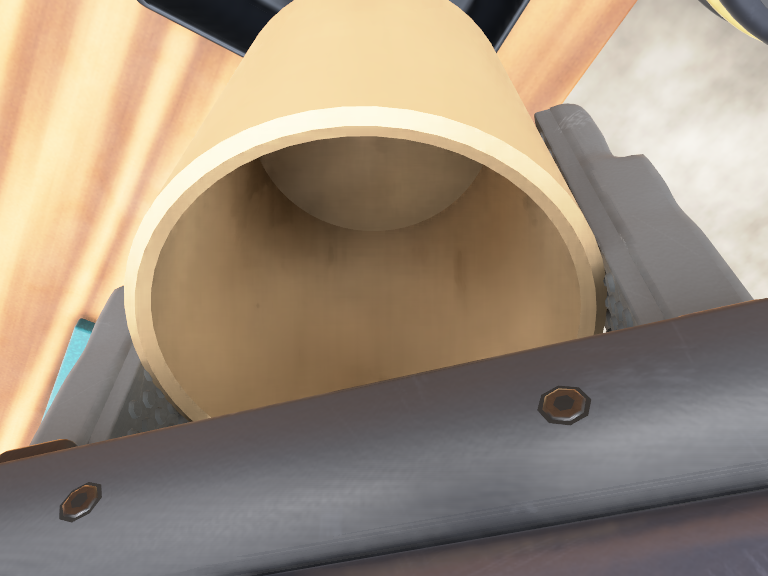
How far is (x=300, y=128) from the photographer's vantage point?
3.33 inches

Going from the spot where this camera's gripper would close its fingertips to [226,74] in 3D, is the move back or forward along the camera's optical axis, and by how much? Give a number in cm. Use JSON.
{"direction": "forward", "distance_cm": 22.3}

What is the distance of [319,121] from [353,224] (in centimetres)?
10.8

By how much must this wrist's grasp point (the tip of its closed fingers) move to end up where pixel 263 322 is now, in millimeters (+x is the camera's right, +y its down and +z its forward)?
(-25, 29, -9)

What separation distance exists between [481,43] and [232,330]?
7.9 cm

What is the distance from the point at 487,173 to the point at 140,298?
0.340ft

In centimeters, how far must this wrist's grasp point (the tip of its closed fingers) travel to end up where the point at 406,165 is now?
3.0

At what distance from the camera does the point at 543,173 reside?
0.089m

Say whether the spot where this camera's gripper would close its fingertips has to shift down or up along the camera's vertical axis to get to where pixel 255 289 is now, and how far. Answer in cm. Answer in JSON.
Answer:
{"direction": "down", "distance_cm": 2.2}

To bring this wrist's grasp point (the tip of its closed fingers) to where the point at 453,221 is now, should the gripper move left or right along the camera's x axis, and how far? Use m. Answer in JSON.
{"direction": "right", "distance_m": 0.021}

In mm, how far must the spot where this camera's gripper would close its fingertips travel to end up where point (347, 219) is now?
37

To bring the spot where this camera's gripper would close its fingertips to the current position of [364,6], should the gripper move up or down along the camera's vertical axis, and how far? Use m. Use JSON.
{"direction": "up", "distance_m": 0.033}

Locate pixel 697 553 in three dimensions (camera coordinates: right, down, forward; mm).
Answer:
(22, 19, 47)

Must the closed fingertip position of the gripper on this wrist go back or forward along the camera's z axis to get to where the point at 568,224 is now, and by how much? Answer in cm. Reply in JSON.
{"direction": "back", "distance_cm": 6.2}

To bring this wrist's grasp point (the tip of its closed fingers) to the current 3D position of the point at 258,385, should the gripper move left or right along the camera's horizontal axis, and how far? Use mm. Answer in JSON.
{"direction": "left", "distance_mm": 23}

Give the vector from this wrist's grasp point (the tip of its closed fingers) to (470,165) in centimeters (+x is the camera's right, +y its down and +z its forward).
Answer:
(2.5, -1.2, 2.6)

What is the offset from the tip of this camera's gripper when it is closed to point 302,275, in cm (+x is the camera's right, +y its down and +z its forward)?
(-1.9, 1.8, 1.3)

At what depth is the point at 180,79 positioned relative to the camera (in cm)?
37.9

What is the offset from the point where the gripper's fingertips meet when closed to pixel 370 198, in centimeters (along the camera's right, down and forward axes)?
(-0.2, -0.4, 3.2)

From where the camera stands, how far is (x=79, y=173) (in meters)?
0.414
